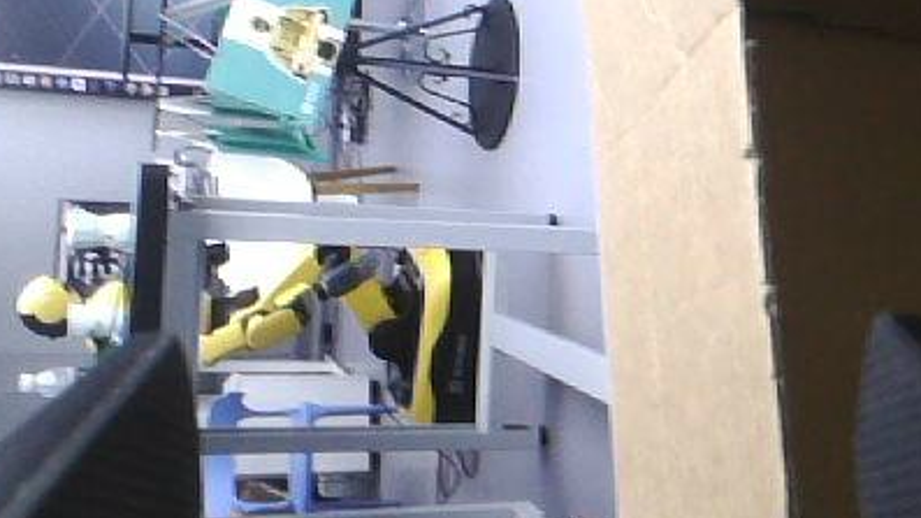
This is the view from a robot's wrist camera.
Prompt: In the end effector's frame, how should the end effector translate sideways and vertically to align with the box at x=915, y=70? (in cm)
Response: right: 10.4 cm / down: 2.6 cm

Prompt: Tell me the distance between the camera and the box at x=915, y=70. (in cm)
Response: 30.2 cm

